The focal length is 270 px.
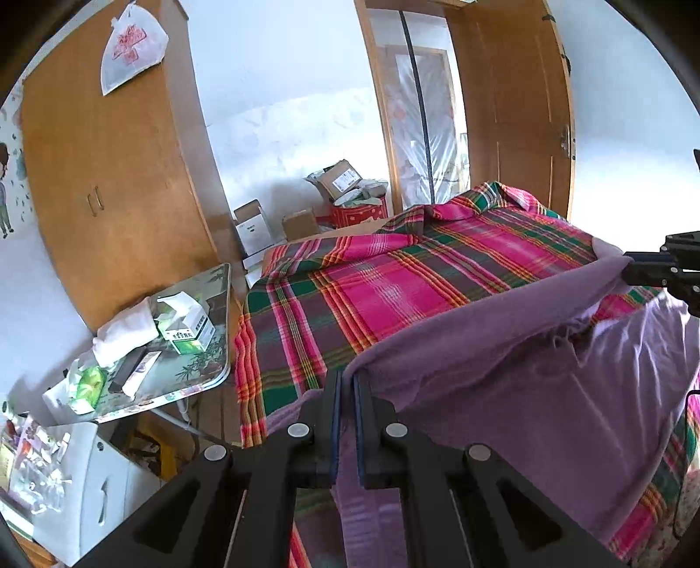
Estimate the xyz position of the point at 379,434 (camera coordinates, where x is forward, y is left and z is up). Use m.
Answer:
(0.078, -0.010, -0.041)

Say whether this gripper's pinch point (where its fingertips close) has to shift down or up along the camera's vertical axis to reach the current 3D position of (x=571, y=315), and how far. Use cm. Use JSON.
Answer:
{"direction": "up", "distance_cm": 2.9}

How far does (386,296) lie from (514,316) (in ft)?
0.827

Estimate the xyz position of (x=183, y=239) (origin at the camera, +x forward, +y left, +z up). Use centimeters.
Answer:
(84.2, 60.5, 25.2)

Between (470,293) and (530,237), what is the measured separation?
270mm

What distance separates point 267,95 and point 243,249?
34.56 inches

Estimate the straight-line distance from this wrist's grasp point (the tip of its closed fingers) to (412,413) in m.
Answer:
0.111

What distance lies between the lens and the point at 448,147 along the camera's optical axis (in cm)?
172.2

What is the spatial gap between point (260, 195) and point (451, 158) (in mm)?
1488

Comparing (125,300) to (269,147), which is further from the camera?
(269,147)

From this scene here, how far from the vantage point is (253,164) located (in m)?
1.245

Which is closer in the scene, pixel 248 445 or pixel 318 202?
pixel 248 445

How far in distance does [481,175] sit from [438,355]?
2139 mm

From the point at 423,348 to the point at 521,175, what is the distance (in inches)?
69.81

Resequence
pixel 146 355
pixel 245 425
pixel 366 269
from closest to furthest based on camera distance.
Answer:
pixel 245 425 < pixel 366 269 < pixel 146 355

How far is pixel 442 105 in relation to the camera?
1.513 meters

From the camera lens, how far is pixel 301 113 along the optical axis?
115.7cm

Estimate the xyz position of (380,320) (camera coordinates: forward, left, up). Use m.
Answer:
(0.340, -0.043, -0.017)

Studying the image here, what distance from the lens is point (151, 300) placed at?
0.799 metres

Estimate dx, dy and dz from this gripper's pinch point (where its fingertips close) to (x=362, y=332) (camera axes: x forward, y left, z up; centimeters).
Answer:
(19.7, -1.9, 0.3)

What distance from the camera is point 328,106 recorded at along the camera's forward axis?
1.164 metres

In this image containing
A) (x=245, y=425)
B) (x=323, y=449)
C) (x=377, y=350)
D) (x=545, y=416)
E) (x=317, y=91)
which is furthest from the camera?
(x=317, y=91)

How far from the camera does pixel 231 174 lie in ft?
4.065

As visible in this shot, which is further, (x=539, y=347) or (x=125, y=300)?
(x=125, y=300)

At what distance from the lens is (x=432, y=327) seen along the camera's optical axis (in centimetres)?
13.0

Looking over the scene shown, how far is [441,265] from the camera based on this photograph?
0.417 metres

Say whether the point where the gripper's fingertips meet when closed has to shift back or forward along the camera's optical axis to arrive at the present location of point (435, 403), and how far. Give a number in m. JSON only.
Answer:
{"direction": "forward", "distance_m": 0.084}
